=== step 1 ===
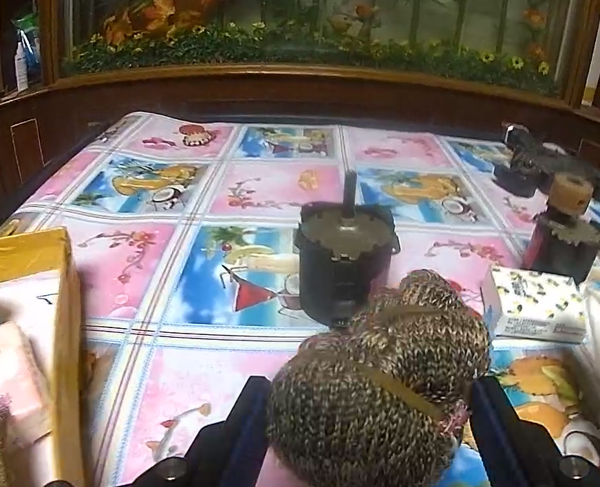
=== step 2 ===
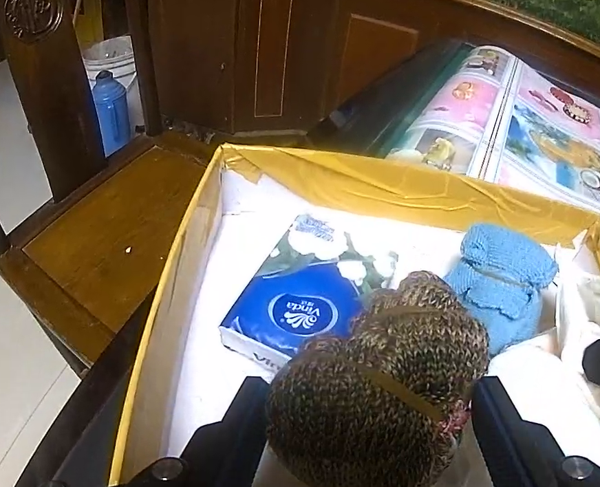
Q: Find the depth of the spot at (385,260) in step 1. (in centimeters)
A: 25.3
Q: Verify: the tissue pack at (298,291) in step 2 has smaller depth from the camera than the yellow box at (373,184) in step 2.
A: yes
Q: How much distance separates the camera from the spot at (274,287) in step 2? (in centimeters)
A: 17.3
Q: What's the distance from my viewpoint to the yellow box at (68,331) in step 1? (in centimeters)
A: 21.6
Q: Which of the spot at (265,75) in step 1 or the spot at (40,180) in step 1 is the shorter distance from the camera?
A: spot at (40,180) in step 1
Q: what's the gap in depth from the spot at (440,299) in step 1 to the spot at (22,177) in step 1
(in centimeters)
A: 115.9
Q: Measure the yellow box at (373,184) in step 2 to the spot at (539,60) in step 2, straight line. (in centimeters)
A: 112.9
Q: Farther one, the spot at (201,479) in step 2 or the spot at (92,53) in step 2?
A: spot at (92,53) in step 2
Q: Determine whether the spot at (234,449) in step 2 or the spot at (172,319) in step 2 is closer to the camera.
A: spot at (234,449) in step 2
